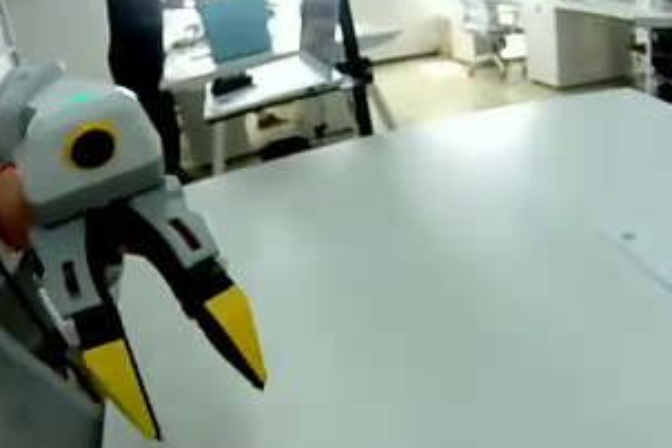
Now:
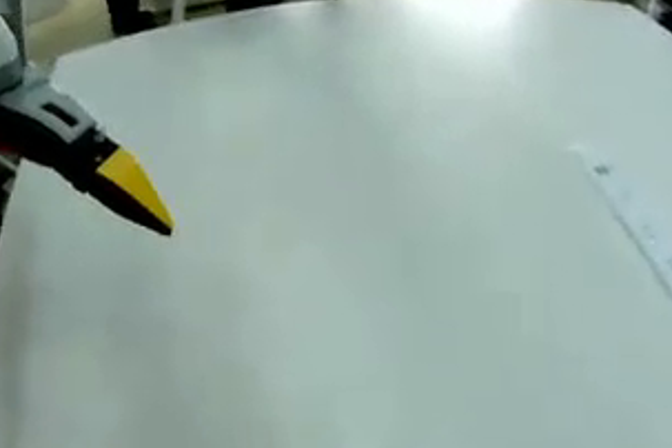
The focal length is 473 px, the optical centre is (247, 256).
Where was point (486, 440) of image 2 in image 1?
out of view
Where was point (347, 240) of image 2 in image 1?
[427, 327]
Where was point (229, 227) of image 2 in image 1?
[325, 329]
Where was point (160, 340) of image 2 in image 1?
[280, 424]
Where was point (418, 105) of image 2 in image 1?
[463, 213]
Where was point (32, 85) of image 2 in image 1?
[170, 193]
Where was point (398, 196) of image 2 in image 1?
[461, 288]
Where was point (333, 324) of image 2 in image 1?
[429, 392]
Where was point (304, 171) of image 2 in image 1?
[380, 279]
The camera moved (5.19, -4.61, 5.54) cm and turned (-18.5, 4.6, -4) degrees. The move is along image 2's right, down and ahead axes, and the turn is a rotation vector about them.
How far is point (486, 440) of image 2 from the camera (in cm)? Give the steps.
Same point in image 1: out of view, so can't triangulate
Depth: about 24.9 cm
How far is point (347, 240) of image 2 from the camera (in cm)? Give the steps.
Same point in image 1: (427, 327)
Lens distortion: too large to triangulate
Depth: about 36.1 cm
